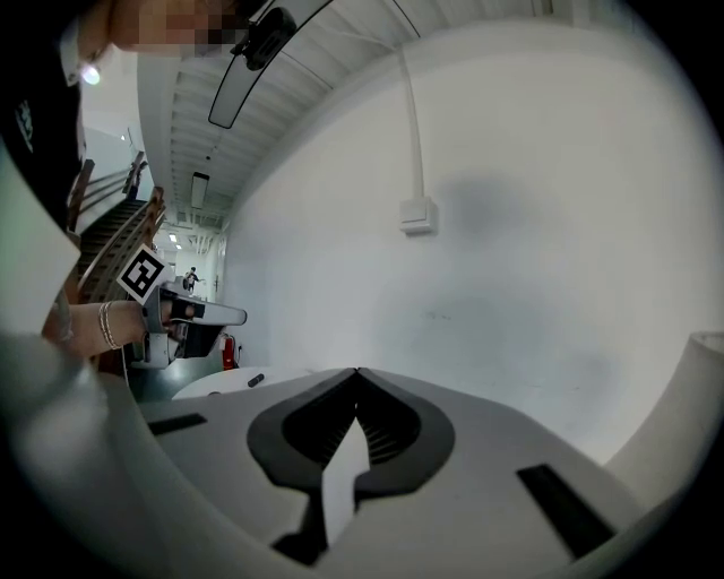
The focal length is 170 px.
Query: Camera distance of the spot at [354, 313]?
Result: 592 mm
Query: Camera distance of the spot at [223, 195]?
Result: 2250 mm
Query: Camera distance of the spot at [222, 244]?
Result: 2682 mm
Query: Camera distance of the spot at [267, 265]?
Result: 1090 mm
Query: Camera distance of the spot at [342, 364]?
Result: 622 mm
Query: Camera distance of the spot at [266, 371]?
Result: 619 mm
